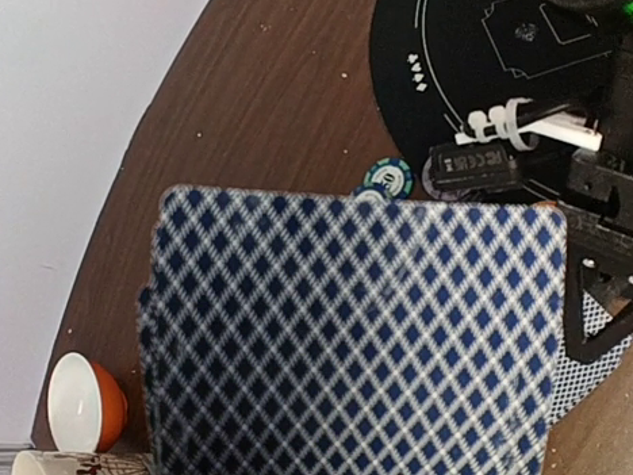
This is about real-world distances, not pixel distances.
Point column 505, row 337 and point column 273, row 426 are 0.036 metres apart.
From where the picture was taken, point column 630, row 351 is about 0.224 metres away.
The estimated depth of point column 629, row 20 from the camera is 0.098 metres.
